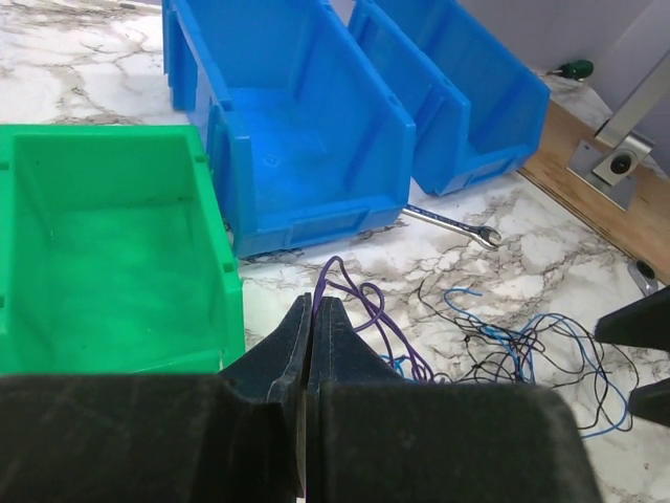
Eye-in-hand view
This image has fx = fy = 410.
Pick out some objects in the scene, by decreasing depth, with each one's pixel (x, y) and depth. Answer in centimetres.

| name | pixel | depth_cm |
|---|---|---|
| green screwdriver | [578, 69] | 77.1 |
| wooden board | [643, 231] | 54.0 |
| blue plastic bin | [478, 113] | 51.6 |
| metal wrench | [489, 238] | 44.8 |
| blue plastic bin | [304, 138] | 44.0 |
| black cable | [513, 351] | 37.8 |
| green plastic bin | [116, 257] | 30.6 |

